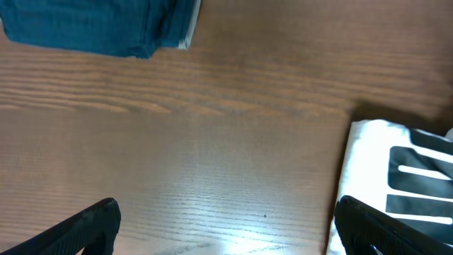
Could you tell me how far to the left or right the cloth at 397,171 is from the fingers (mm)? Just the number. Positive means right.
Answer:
217
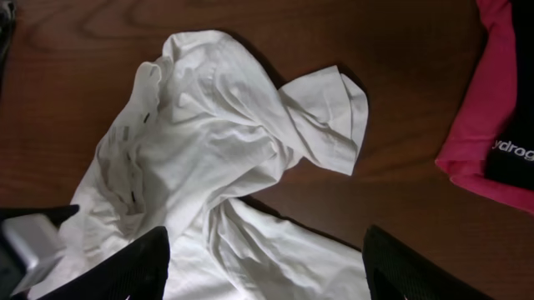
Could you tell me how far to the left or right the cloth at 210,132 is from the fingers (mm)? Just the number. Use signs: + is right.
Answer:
-68
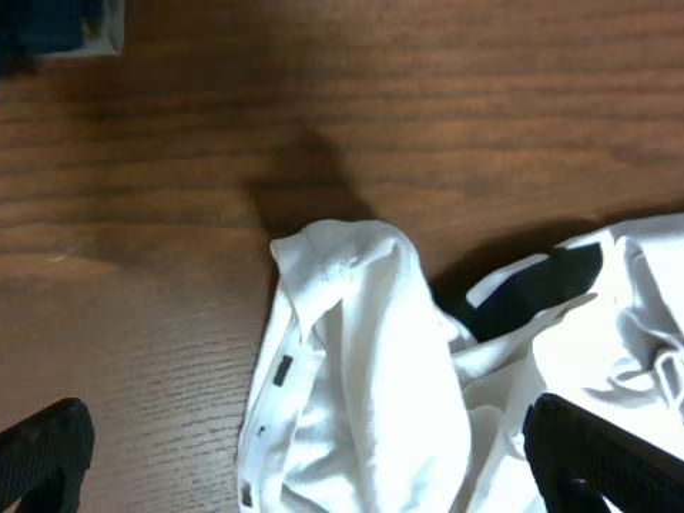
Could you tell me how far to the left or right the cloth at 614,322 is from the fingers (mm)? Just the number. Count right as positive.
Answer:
143
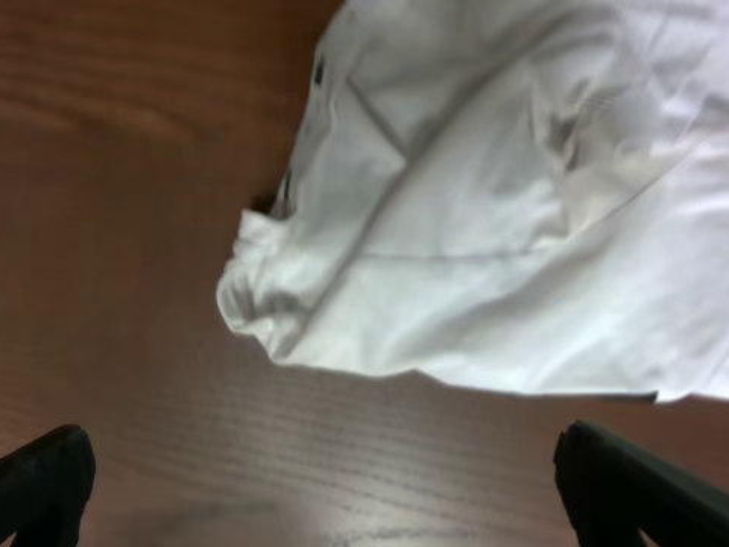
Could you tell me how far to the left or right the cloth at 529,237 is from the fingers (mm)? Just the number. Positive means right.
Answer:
98
